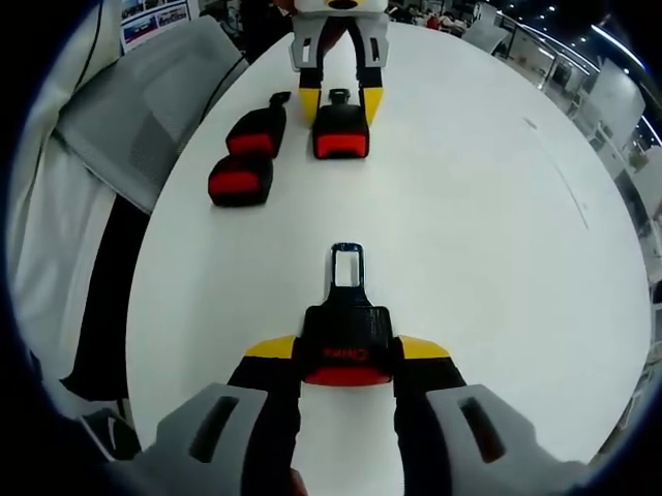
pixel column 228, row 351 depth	12 centimeters
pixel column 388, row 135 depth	22 centimeters
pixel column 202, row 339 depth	12 centimeters
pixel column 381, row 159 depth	20 centimeters
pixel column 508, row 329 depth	13 centimeters
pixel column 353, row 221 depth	17 centimeters
